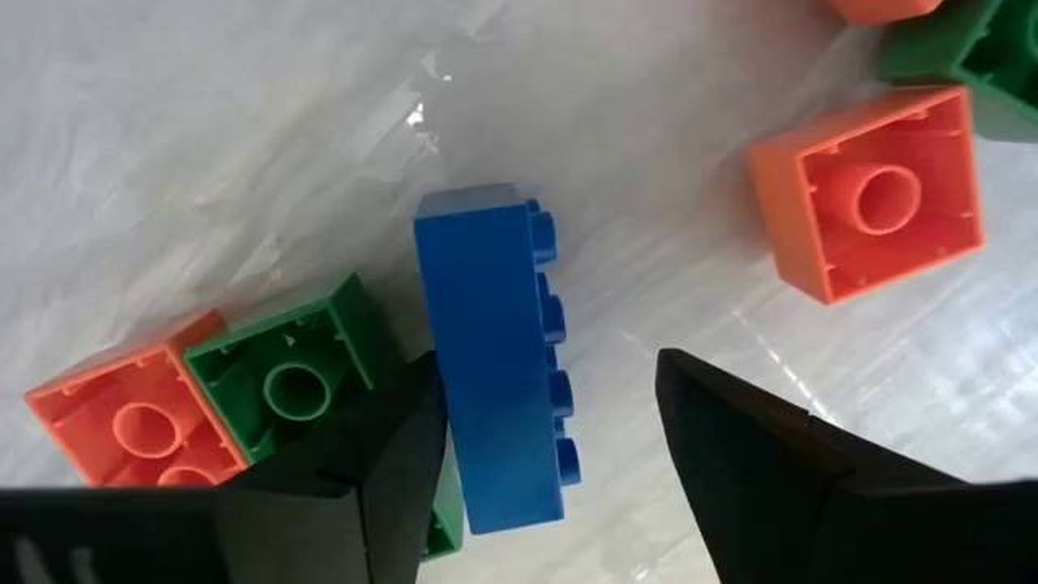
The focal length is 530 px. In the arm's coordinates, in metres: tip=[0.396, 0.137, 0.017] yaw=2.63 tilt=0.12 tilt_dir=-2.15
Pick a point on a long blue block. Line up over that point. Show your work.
Long blue block: pixel (495, 365)
Going straight down, the gripper lands at: (567, 376)
Error right in the image ≈ -0.014 m
Error up in the image ≈ 0.007 m
Image right, in the arm's axes = (cos(yaw), sin(yaw)) = (cos(2.63), sin(2.63)) = (-0.872, 0.490)
Image up, in the arm's axes = (-sin(yaw), cos(yaw)) = (-0.490, -0.872)
Move = error right × image right + error up × image up = -0.014 × (-0.872, 0.490) + 0.007 × (-0.490, -0.872) = (0.009, -0.013) m
New position = tip + move = (0.396, 0.137) + (0.009, -0.013) = (0.405, 0.124) m
Distance to move = √(0.009² + (-0.013)²) = 0.016 m
Lined up already (within 0.02 m)? 0.016 < 0.02, so yes
